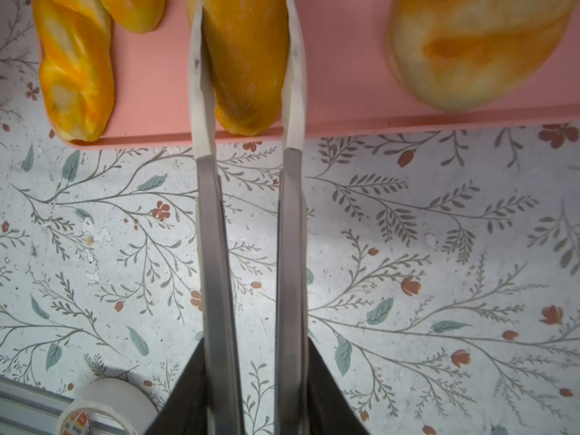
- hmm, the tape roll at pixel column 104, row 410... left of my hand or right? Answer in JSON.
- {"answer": "left"}
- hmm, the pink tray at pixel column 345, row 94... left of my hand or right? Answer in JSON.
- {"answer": "right"}
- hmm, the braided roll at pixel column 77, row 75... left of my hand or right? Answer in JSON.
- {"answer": "left"}
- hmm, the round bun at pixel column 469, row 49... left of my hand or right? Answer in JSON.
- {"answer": "right"}
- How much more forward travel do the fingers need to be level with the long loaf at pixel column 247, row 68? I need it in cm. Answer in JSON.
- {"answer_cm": 5.8}
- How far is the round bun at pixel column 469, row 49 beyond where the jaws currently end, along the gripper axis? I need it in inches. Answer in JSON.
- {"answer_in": 2.5}
